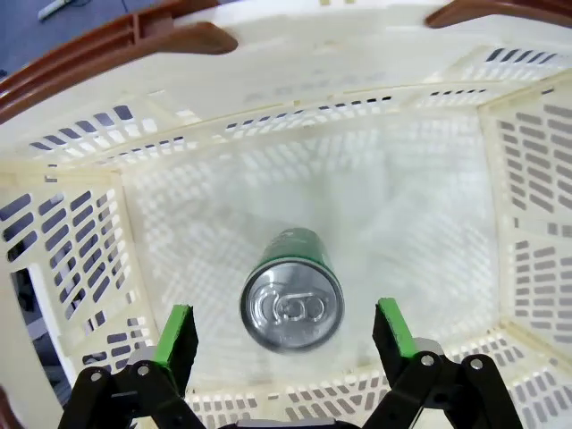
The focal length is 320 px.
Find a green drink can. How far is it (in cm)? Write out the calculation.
Location: (292, 298)
Opposite edges: (240, 312), (334, 275)
Size in pixels = sqrt((334 - 240)^2 + (312 - 275)^2) = 101 px
True size ≈ 5.0 cm
Depth = focal length * true size / size in pixels = 320 * 5.0 / 101 = 15.8 cm
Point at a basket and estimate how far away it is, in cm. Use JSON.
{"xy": [390, 134], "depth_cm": 27.1}
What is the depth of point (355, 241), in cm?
28.3
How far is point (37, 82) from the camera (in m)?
0.076
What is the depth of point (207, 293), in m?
0.291
